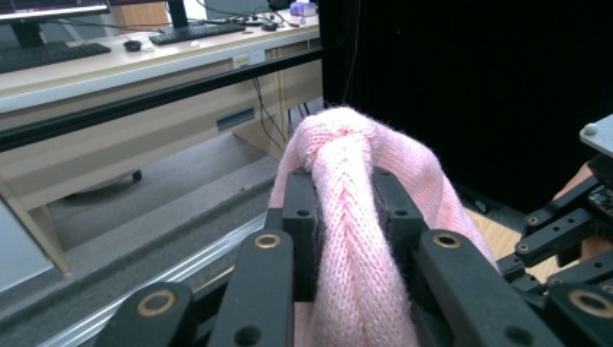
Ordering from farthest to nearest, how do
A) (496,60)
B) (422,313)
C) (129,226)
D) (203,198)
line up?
1. (203,198)
2. (129,226)
3. (496,60)
4. (422,313)

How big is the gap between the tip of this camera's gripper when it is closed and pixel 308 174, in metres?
0.013

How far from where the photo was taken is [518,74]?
3.498ft

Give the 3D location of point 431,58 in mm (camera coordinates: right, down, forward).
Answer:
(502, -464, 1259)

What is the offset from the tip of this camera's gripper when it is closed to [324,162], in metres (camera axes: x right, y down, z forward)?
(-0.004, -0.011, -0.016)

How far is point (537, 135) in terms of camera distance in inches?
43.50

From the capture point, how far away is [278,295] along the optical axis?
0.056 metres

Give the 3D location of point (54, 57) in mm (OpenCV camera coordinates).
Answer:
(-924, -426, 1138)

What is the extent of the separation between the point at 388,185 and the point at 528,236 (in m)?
0.173

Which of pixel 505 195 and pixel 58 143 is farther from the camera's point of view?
pixel 505 195

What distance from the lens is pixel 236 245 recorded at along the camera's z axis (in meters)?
1.342

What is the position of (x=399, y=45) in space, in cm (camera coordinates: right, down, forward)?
(39.7, -54.9, 134.0)

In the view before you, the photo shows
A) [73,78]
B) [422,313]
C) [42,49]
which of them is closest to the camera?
[422,313]

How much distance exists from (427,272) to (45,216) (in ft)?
5.877

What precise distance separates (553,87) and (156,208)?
1.693m

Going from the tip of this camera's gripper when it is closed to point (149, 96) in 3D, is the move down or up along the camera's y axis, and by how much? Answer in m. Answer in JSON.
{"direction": "up", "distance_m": 0.227}

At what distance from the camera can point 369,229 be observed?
82mm

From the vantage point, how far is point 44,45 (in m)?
1.288

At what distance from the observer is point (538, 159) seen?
1138mm

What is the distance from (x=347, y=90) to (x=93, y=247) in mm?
1310

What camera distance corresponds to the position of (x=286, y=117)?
5.788 feet

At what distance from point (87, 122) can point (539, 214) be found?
953 millimetres

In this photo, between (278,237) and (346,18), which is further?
(346,18)

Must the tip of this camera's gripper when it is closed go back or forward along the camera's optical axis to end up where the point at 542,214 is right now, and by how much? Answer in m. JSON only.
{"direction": "forward", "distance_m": 0.098}

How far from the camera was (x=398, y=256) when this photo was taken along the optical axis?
8.2 cm

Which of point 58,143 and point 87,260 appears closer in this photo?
point 58,143

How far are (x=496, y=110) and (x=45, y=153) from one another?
161.2 centimetres
